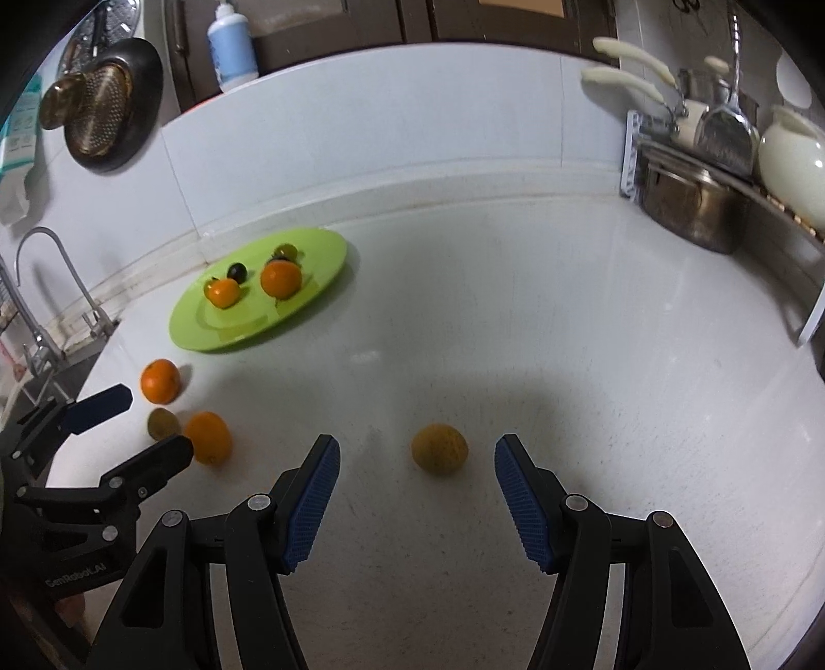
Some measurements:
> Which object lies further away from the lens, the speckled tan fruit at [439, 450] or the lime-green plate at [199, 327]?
The lime-green plate sits farther back.
